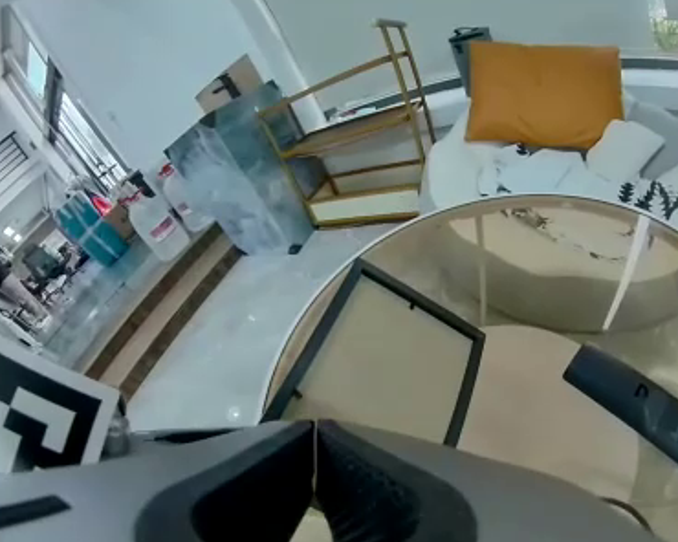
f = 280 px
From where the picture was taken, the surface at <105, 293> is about 1.86 meters away.
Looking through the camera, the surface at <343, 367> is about 0.21 meters away.
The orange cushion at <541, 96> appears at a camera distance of 0.71 meters.
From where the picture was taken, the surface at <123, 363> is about 1.24 meters away.
